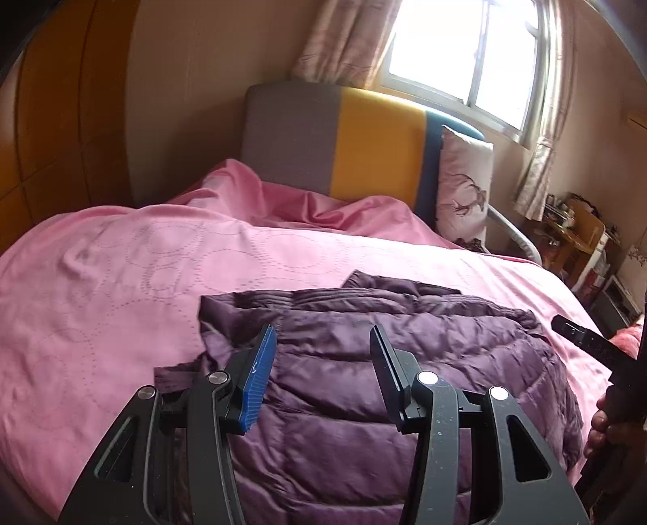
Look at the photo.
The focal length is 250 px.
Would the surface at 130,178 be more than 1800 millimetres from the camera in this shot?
No.
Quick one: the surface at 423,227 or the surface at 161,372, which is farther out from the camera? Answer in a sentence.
Of the two, the surface at 161,372 and the surface at 423,227, the farther is the surface at 423,227.
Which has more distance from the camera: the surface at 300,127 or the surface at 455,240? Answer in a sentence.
Ranking the surface at 455,240 and the surface at 300,127 by depth, the farther comes out as the surface at 455,240.
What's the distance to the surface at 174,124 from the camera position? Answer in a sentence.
The scene depth at the surface at 174,124 is 1004 millimetres.
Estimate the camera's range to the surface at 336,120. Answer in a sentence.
The z-distance from the camera to the surface at 336,120 is 894 millimetres.
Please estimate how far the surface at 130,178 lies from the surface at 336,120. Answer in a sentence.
The surface at 130,178 and the surface at 336,120 sit about 1286 millimetres from each other.
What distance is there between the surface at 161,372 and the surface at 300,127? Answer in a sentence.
distance from the surface at 161,372 to the surface at 300,127 is roughly 976 millimetres
